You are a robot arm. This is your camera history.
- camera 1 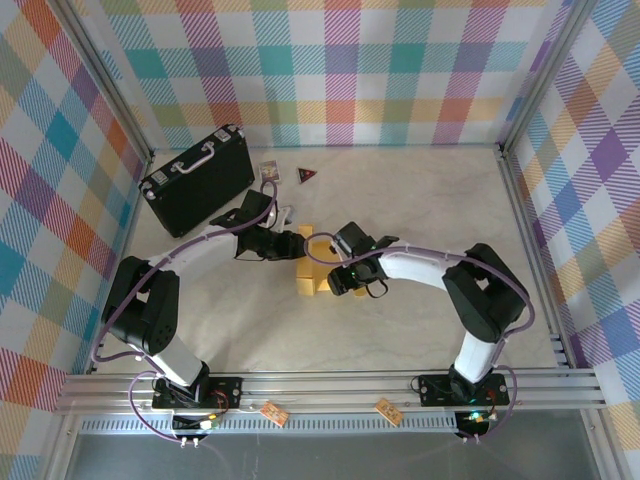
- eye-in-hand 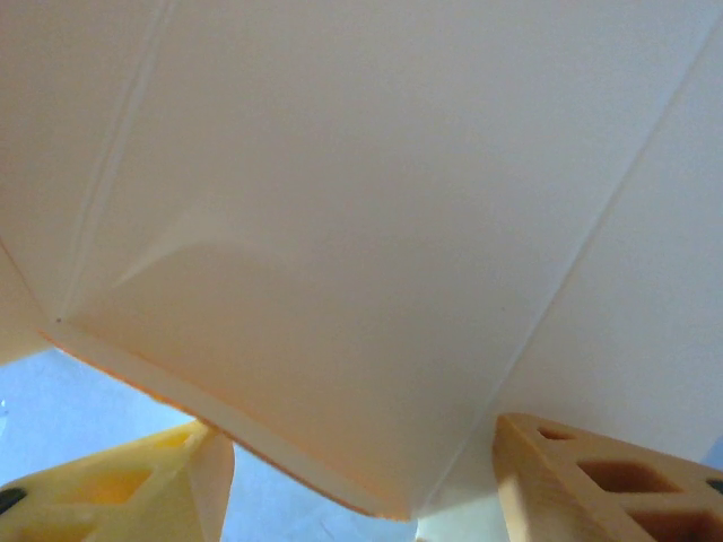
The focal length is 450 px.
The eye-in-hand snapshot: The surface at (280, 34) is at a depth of 95 mm.
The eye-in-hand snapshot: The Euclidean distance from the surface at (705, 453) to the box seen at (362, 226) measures 86 mm.
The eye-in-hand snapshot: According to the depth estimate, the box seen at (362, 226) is 97 mm from the camera.
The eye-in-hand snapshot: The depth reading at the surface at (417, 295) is 97 mm.
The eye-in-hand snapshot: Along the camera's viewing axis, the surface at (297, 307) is 102 mm out.
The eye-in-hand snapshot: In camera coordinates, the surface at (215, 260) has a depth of 104 mm.
